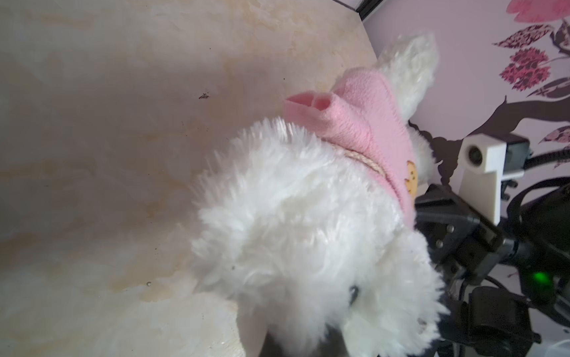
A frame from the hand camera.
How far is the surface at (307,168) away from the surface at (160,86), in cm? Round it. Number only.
26

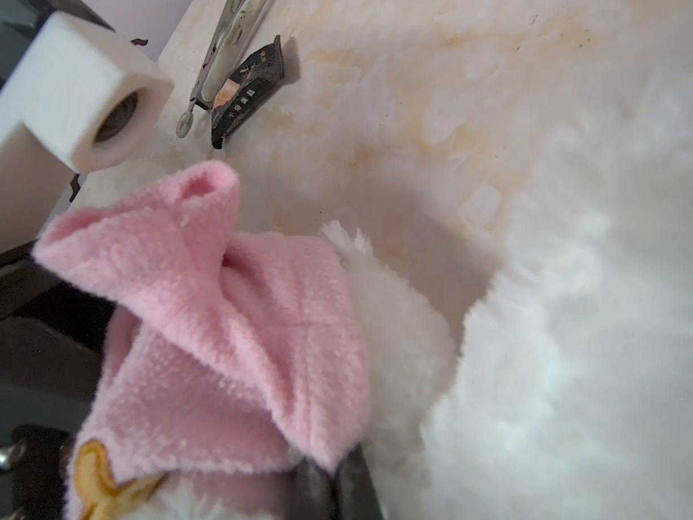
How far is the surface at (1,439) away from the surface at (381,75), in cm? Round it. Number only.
22

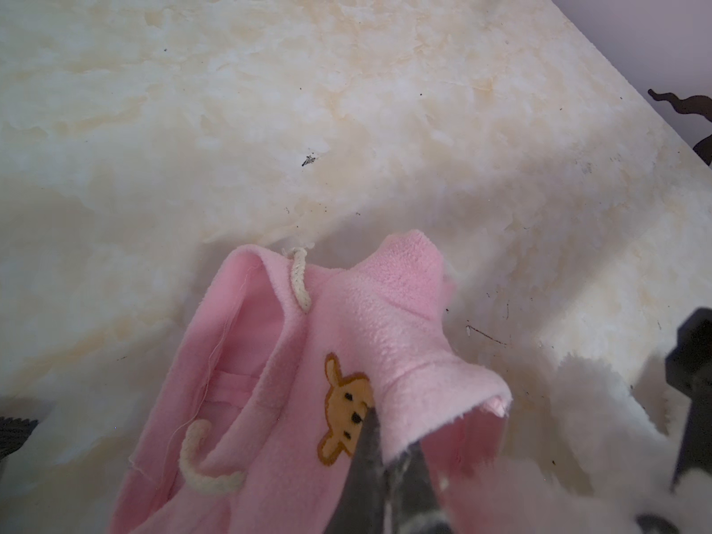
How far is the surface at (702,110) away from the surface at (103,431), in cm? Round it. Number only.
81

